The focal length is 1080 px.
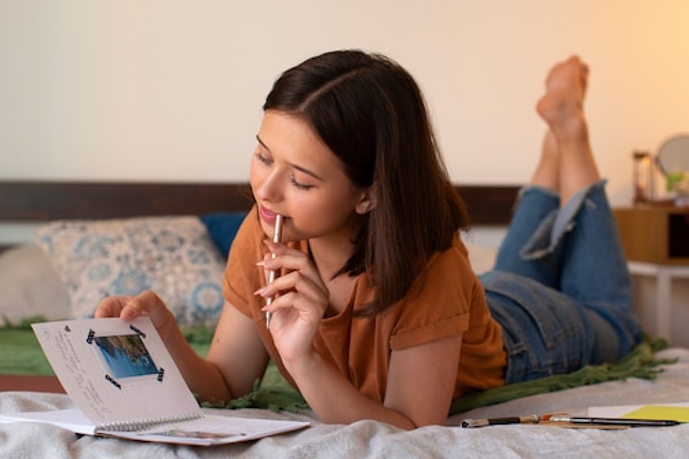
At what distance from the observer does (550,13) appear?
11.0 feet

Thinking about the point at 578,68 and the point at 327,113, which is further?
the point at 578,68

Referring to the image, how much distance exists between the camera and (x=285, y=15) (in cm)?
325

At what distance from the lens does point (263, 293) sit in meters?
1.29

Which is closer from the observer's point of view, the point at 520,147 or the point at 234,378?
the point at 234,378

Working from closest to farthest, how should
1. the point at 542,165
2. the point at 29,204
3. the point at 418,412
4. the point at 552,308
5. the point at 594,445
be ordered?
1. the point at 594,445
2. the point at 418,412
3. the point at 552,308
4. the point at 542,165
5. the point at 29,204

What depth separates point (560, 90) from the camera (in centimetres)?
258

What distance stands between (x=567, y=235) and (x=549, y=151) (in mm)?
296

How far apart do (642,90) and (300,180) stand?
240cm

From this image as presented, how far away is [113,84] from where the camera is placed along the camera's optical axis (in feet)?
10.4

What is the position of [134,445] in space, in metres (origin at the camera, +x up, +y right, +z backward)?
(-0.22, -0.21, -1.09)

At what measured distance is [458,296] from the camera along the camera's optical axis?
1417 mm

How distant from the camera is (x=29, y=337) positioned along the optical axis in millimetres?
2416

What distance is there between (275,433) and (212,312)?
145 centimetres

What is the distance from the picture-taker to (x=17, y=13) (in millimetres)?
3156

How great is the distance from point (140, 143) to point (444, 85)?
0.94 metres

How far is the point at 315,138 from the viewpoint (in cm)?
127

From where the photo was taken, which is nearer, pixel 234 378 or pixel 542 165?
pixel 234 378

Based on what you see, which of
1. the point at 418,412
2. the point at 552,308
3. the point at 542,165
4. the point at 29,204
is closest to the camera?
the point at 418,412

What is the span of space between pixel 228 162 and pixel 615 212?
46.8 inches

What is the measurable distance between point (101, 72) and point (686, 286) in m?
1.98

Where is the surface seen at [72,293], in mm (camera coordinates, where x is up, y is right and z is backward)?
(-158, -673, -2671)

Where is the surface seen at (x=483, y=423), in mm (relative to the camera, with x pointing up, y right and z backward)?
(-234, 167, -1297)
